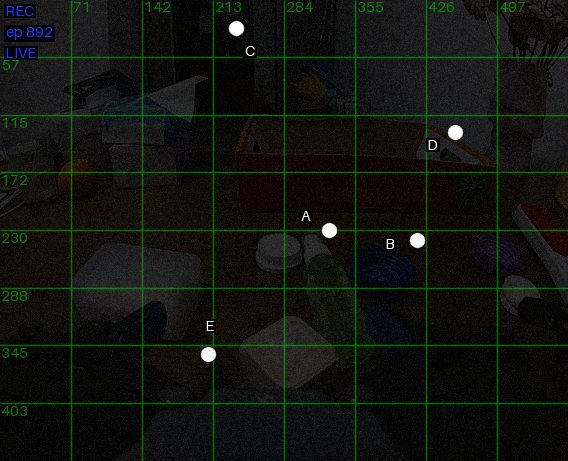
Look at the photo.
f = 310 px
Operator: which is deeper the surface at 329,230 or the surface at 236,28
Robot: The surface at 236,28.
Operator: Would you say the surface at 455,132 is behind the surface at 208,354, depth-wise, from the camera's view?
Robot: Yes.
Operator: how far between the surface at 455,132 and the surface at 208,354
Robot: Approximately 127.9 centimetres.
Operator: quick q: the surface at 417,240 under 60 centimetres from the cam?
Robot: Yes.
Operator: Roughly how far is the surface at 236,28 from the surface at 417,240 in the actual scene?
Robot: Approximately 466.4 centimetres.
